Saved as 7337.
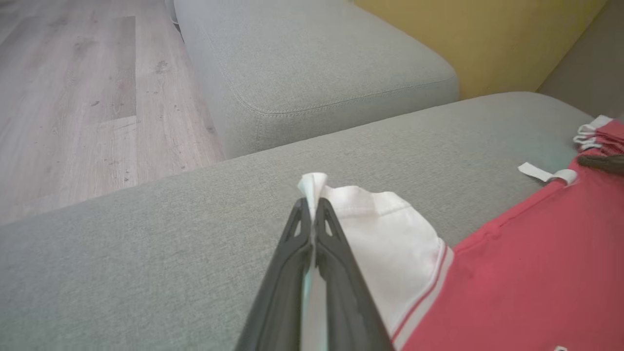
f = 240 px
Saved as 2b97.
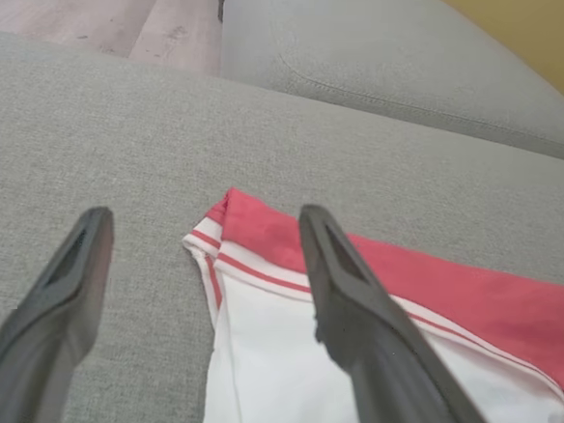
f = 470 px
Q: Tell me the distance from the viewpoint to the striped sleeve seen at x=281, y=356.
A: Close to 20.6 centimeters.
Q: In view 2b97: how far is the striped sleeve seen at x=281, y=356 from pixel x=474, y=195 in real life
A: Estimated: 23.8 centimeters.
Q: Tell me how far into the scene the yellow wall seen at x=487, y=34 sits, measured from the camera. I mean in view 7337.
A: About 53.4 centimeters from the camera.
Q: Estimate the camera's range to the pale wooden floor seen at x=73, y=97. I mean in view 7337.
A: Roughly 92.7 centimeters from the viewpoint.
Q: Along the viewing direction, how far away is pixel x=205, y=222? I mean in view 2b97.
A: Close to 25.9 centimeters.
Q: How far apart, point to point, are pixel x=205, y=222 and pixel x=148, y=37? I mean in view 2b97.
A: They're about 135.3 centimeters apart.
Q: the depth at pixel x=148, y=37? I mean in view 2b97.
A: Pixel x=148, y=37 sits about 142.8 centimeters away.
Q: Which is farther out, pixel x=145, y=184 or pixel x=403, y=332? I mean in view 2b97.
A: Pixel x=145, y=184 is more distant.
